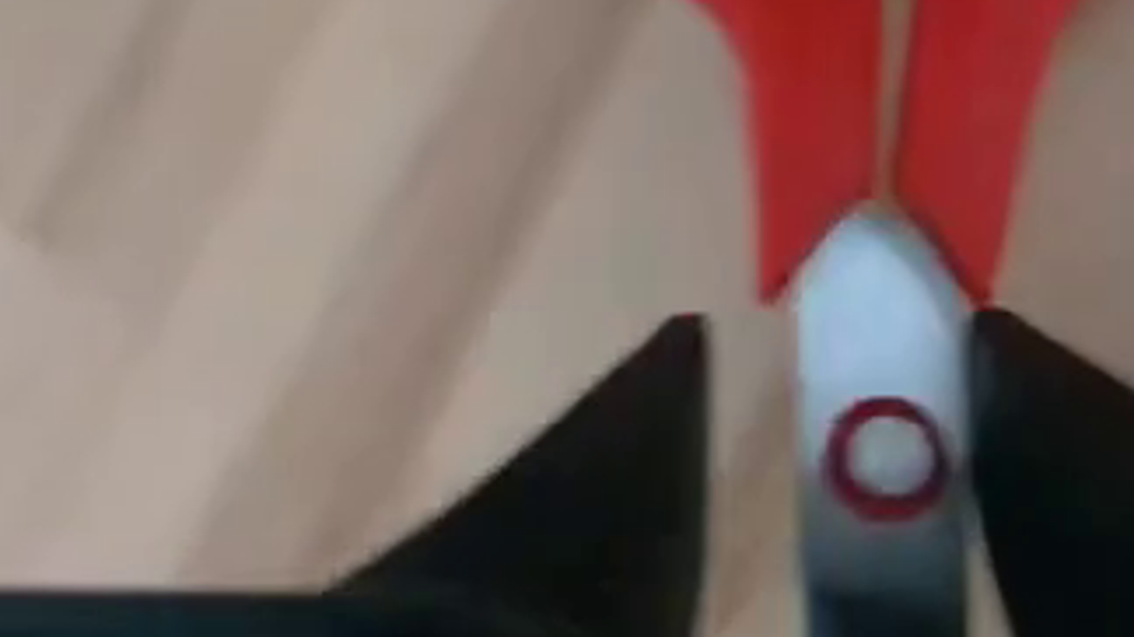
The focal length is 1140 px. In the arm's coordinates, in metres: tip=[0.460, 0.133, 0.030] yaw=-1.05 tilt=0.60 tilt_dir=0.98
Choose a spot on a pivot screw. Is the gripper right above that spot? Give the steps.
Pivot screw: pixel (883, 453)
Where the gripper would land: (826, 355)
Gap right in the picture ~ 0.007 m
Gap up in the picture ~ -0.008 m
Picture right, in the arm's axes = (cos(yaw), sin(yaw)) = (cos(-1.05), sin(-1.05)) = (0.498, -0.867)
Picture up, in the arm's axes = (-sin(yaw), cos(yaw)) = (0.867, 0.498)
Move = gap right * picture right + gap up * picture up = 0.007 * (0.498, -0.867) + (-0.008) * (0.867, 0.498) = (-0.003, -0.010) m
New position = tip + move = (0.460, 0.133) + (-0.003, -0.010) = (0.457, 0.123) m
Length of the move = sqrt((-0.003)**2 + (-0.010)**2) = 0.010 m
Lined up (within 0.02 m)? 0.010 < 0.02, so yes
